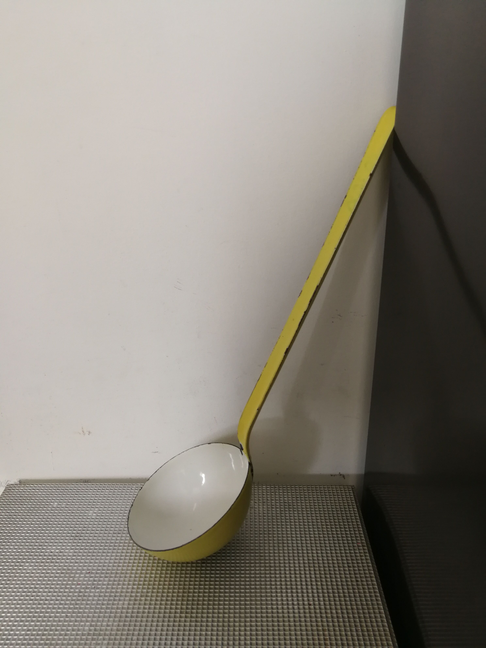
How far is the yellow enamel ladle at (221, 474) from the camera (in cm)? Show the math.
Endpoints: (393, 125), (128, 533)
Physical span ≈ 34.5 cm
Apparent span = √((393 - 128)² + (533 - 125)²) = 487 px
Focal length ≈ 500 px
Distance from the camera = focal length × physical span / apparent span = 500 × 34.5 / 487 = 35.4 cm
